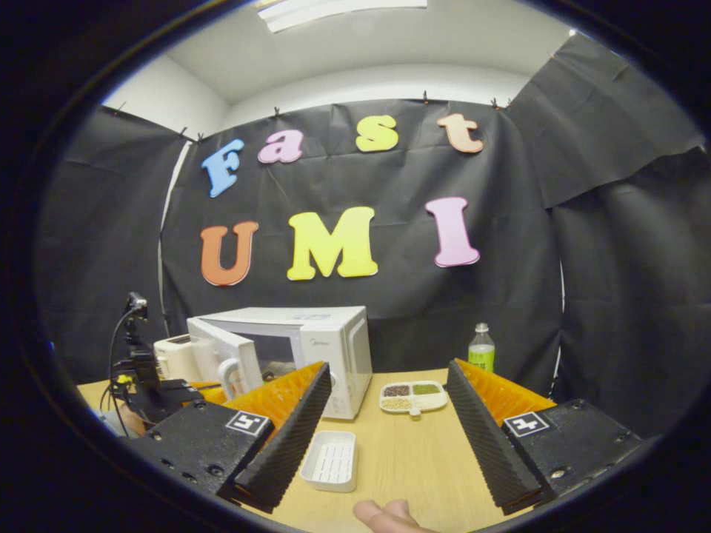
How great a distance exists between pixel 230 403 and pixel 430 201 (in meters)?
0.92

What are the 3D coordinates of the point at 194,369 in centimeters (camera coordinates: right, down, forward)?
(-42.5, 28.9, 44.8)

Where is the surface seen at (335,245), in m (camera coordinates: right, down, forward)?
(-0.076, -0.092, 0.907)

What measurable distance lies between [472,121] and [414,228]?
0.73 m

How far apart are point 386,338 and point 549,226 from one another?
2.786ft

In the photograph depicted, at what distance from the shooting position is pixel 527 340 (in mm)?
717

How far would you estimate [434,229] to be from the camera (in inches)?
33.02

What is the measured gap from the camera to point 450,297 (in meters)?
0.81

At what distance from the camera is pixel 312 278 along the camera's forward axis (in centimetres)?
90.4

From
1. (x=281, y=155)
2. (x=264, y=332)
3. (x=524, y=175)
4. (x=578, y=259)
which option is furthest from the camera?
(x=281, y=155)

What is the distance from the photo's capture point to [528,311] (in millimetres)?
730

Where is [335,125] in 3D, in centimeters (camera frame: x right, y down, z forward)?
(-12.0, -77.1, 95.6)

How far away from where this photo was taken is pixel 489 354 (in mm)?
451

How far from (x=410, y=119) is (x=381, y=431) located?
131.8cm

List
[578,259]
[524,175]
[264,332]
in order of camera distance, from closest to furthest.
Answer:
[264,332], [578,259], [524,175]

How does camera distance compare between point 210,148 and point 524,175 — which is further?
point 210,148

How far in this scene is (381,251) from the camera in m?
0.87

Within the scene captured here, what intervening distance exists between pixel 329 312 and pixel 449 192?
0.68m

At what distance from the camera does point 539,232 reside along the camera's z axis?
739mm

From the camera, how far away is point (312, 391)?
11.2 cm

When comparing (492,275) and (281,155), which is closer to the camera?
(492,275)

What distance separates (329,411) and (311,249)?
66.4cm
